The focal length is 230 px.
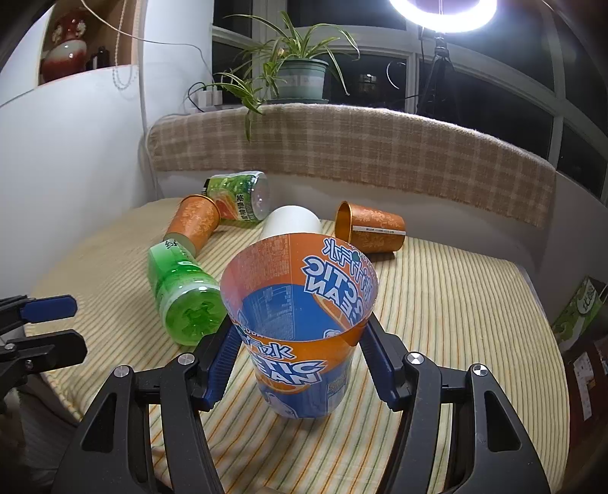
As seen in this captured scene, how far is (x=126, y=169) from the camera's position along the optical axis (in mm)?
449

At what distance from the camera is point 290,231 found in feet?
0.743

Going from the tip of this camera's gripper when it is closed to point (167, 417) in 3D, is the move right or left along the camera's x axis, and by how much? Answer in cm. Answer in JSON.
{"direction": "left", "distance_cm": 3.8}

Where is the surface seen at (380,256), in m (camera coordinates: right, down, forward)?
(0.111, 0.005, 0.309)

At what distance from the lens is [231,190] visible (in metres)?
0.335

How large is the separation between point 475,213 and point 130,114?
31.28 inches

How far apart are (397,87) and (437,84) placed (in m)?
0.681

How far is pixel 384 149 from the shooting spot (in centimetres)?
33.1

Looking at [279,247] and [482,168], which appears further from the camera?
[482,168]

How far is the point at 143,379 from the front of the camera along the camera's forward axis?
0.205 feet

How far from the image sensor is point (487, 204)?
30.4 cm

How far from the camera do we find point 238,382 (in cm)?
16.5

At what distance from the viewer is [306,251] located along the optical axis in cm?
12.2

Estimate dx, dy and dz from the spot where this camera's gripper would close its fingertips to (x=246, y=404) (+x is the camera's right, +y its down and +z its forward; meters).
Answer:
(-0.043, 0.080, 0.021)

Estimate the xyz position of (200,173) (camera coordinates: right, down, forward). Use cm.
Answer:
(-22.6, -18.1, 47.9)

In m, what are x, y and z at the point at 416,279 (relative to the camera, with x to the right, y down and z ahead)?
(0.148, 0.033, 0.270)

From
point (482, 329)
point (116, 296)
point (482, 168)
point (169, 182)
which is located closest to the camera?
point (482, 329)

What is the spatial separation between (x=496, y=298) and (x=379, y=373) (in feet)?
0.926

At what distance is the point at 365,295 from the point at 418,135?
321mm

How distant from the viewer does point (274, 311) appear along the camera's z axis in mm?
130

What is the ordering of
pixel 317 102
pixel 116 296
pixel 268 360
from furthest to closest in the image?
pixel 317 102 → pixel 116 296 → pixel 268 360

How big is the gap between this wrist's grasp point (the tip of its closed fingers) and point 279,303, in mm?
15

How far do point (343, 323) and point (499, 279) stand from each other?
308mm

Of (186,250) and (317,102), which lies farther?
(317,102)

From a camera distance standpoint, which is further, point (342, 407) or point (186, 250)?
point (186, 250)

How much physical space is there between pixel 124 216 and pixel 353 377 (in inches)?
21.99

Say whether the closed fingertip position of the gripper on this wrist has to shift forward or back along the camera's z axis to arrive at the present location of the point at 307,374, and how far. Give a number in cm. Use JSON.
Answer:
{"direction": "back", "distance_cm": 4.2}
